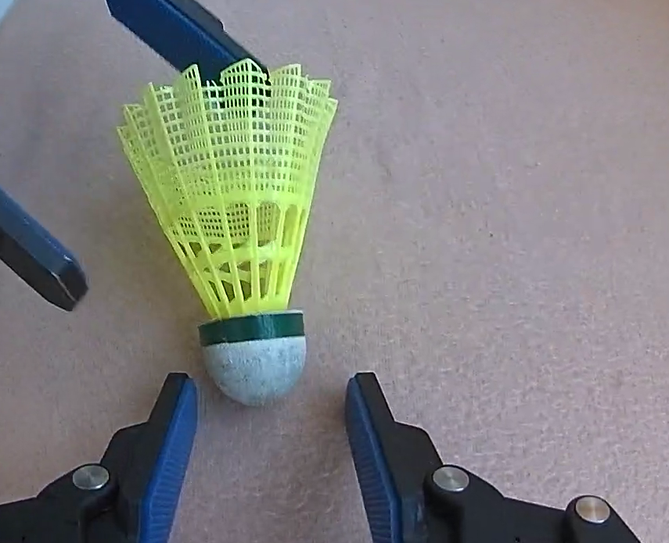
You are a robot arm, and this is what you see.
What's the difference between how far pixel column 260, row 330 is and how far pixel column 169, row 505 is from the camera? Measure in inches.
Answer:
roughly 1.3 inches
When you look at this photo, can you tell me which of the two, pixel column 365, row 267 or pixel column 163, row 191, is positioned farther away from the camera that took it?
Answer:
pixel column 365, row 267
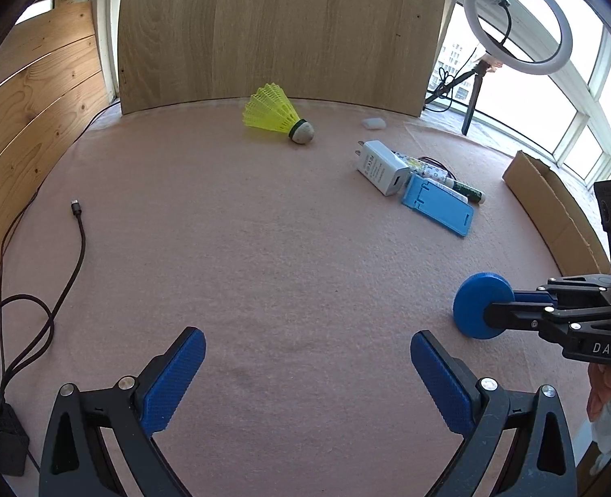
What's the difference between how far pixel column 498, row 203 is and how far pixel column 412, row 295 is from the camera? Measure in inches.
Answer:
roughly 4.1 inches
When you look at this photo, can you tell me which of the two, pixel column 412, row 171 or pixel column 473, row 166, is positioned farther away from the camera that took it?
Answer:
pixel column 473, row 166
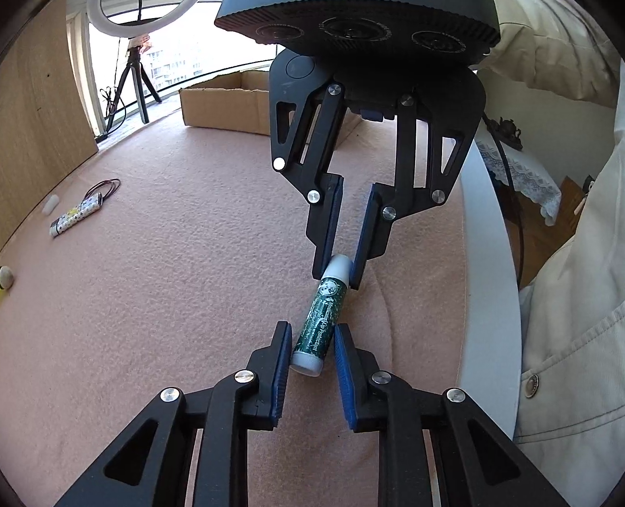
What's the difference between how far pixel column 271, row 218 is and how far pixel column 196, row 309 is from the camera? Measure in inches.
Answer:
roughly 2.2 inches
When you look at this photo, can you tell me which of the two, pixel column 382, row 341 or pixel column 503, row 294, is positioned farther away from the camera that took it?
Answer:
pixel column 503, row 294
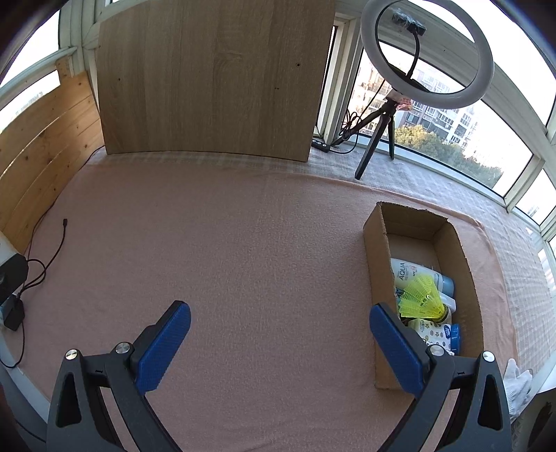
What's the difference between how far pixel column 157, row 151 is and how far pixel column 160, row 89 is from the camera? Measure in inches.
Answer:
roughly 4.3 inches
When you look at this photo, can you tell me which of the two, pixel column 254, row 316 or pixel column 223, row 233, is positioned farther away from the camera that took it?
Answer:
pixel column 223, row 233
